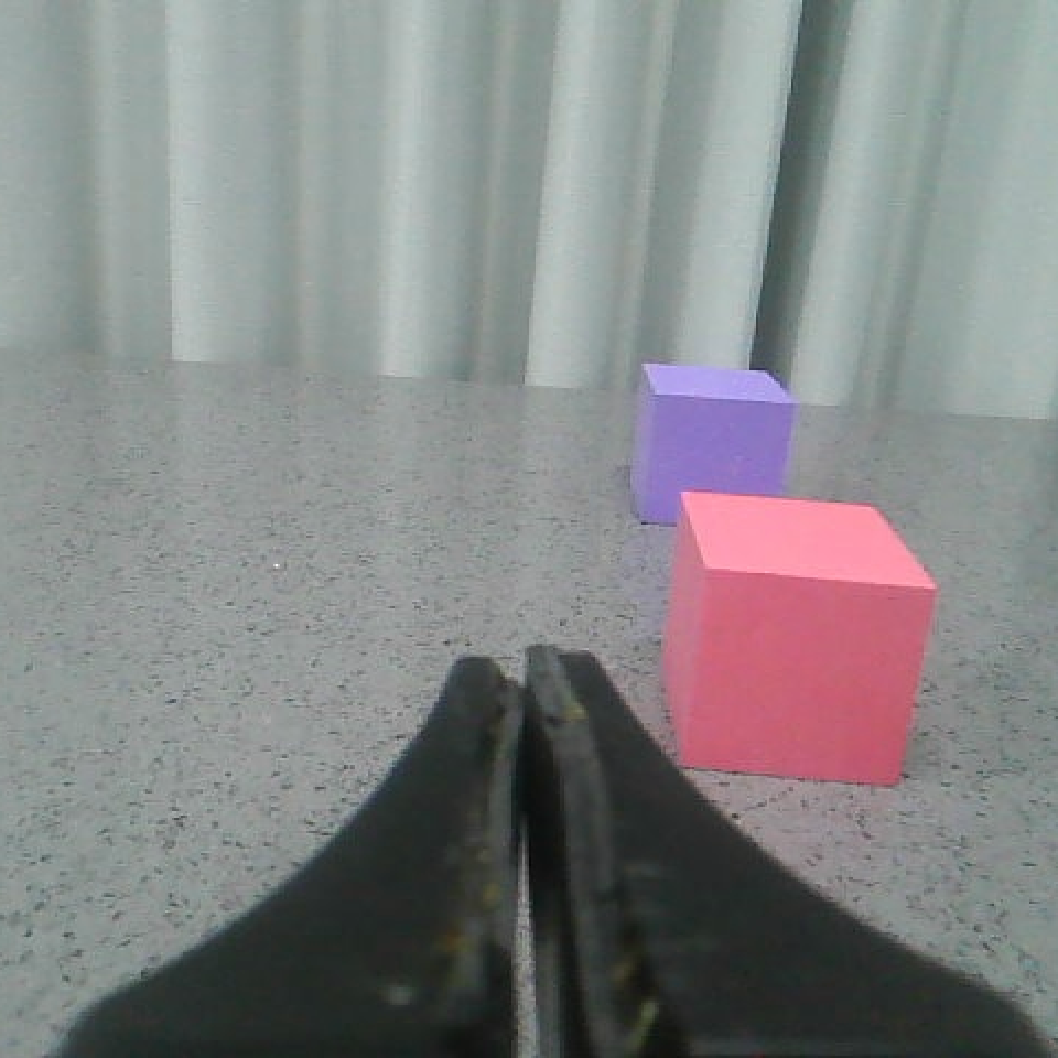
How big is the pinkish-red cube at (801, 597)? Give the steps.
Real size ≈ 8.0 cm
Edge pixels: (785, 773), (811, 501)
Apparent size = √((811 - 785)² + (773 - 501)²) = 273 px
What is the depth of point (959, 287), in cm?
71.9
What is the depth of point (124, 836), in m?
0.256
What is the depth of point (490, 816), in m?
0.084
